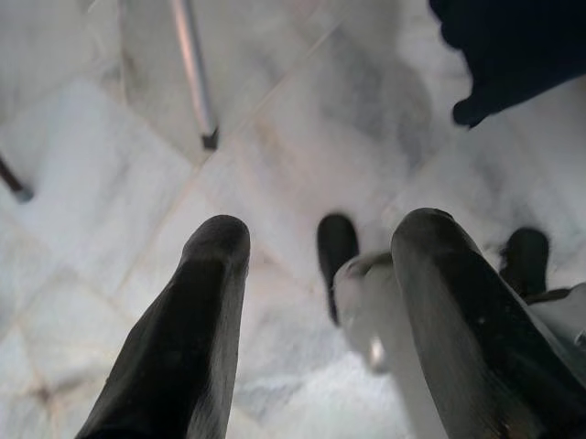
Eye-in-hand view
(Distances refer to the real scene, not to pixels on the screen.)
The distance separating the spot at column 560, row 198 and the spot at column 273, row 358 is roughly 54.7 centimetres.
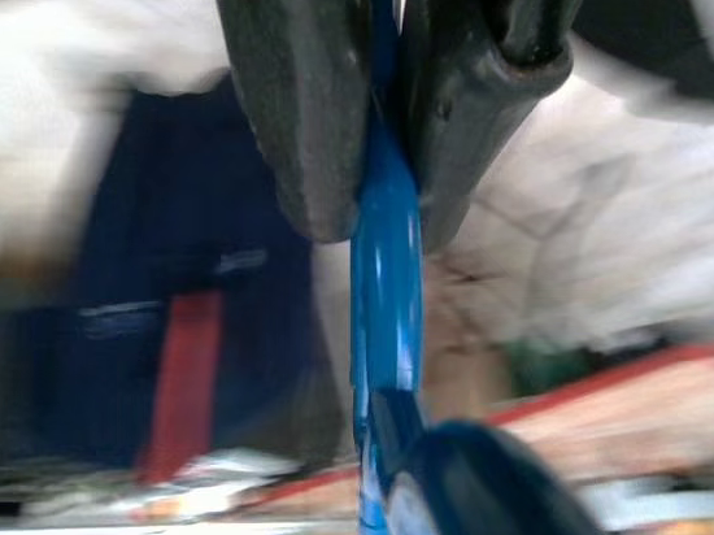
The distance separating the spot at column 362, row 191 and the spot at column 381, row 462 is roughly 3.9 centimetres.
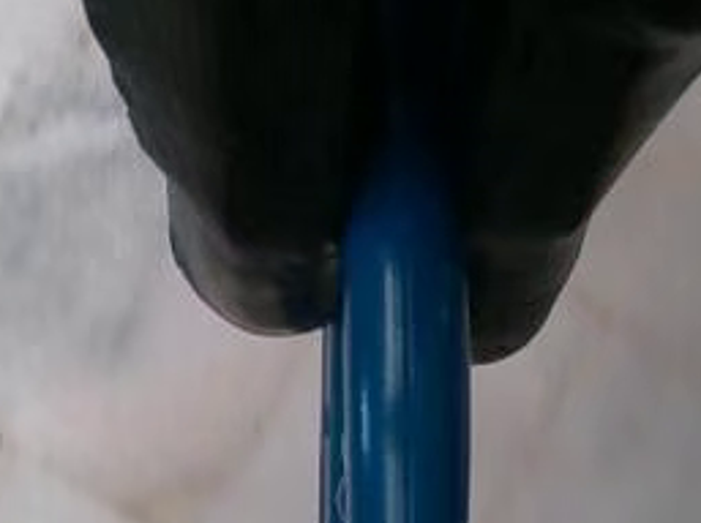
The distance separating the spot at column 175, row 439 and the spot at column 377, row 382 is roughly 56.5 centimetres.
